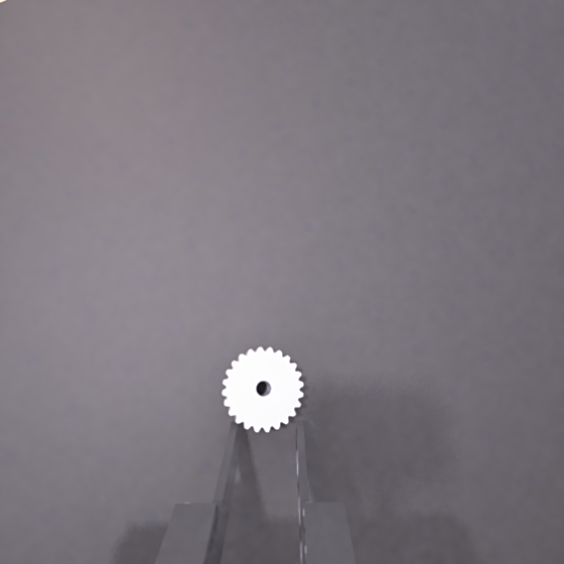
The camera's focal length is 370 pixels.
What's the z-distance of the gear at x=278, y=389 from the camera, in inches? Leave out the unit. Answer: 6.3
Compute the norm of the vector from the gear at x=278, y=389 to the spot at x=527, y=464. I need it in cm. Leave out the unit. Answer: 13.9
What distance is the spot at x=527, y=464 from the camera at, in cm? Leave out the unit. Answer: 18.9
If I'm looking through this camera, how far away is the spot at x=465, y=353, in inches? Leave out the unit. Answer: 7.8
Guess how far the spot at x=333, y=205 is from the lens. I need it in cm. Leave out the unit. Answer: 21.0
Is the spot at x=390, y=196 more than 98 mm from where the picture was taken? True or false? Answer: true
